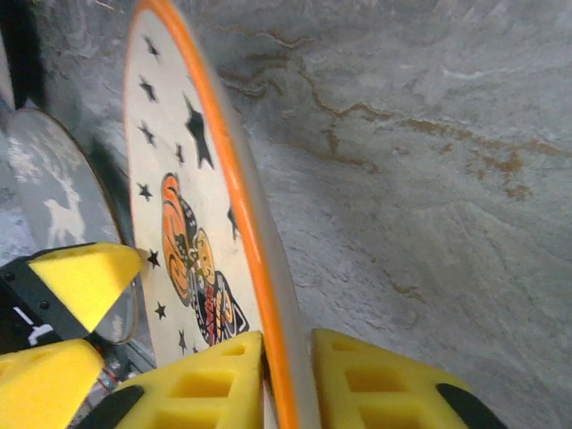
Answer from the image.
Tell me the distance from the viewpoint to the spot at 461,283.
~9.8 cm

For the spot at 391,255 and the spot at 202,371, which is farther from the camera?
the spot at 391,255

Is it the spot at 442,246 or the spot at 366,282 that's closer to the camera?
the spot at 442,246

